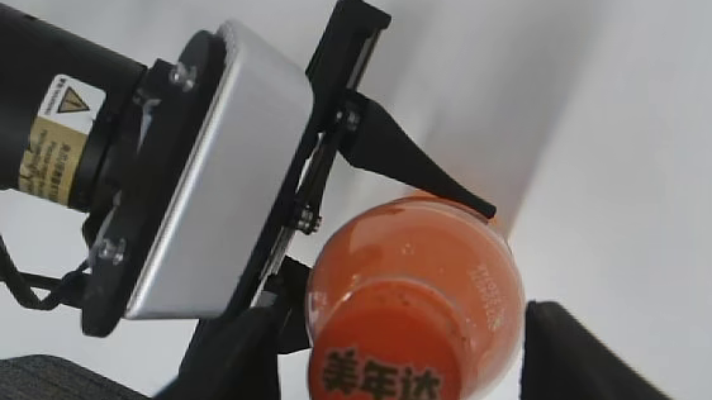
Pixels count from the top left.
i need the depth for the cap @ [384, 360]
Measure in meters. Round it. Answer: roughly 0.11 m
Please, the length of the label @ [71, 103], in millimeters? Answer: roughly 41 mm
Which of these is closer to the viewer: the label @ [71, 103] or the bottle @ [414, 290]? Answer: the bottle
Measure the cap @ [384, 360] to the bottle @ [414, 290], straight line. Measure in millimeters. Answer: roughly 15 mm
